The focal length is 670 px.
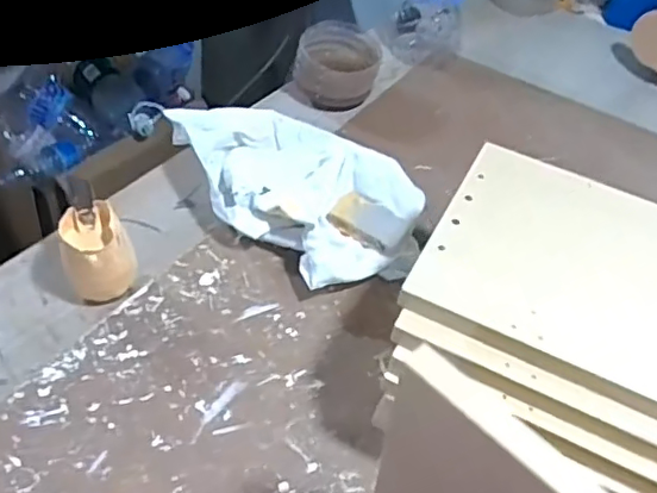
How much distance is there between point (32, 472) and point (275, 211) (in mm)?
282

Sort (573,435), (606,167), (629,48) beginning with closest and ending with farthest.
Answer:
(573,435) < (606,167) < (629,48)

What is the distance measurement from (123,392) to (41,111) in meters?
1.111

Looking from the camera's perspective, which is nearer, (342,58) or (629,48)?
(342,58)

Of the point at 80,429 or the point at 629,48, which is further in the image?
the point at 629,48

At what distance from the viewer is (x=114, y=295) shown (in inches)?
22.07

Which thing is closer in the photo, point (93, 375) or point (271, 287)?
point (93, 375)

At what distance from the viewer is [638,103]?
100.3cm

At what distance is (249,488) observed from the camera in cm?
46.3

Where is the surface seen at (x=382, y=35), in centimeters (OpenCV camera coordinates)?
(7.9, -30.8, 97.4)

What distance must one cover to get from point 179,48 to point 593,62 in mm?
902

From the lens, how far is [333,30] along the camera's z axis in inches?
33.78

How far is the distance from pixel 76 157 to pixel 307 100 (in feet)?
2.305

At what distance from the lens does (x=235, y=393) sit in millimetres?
515

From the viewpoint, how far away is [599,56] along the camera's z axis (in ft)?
3.437

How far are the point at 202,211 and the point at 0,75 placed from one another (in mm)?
1046

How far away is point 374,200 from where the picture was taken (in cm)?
65.1

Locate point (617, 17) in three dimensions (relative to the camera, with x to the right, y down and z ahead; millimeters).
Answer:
(497, -395, 1152)

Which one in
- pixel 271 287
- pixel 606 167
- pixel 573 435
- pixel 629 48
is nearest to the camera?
pixel 573 435

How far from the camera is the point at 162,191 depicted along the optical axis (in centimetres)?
69.0

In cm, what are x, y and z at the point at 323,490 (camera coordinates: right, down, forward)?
(-0.4, 17.0, 46.8)

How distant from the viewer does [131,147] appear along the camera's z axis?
1.426 meters

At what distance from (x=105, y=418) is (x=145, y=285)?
0.436 feet
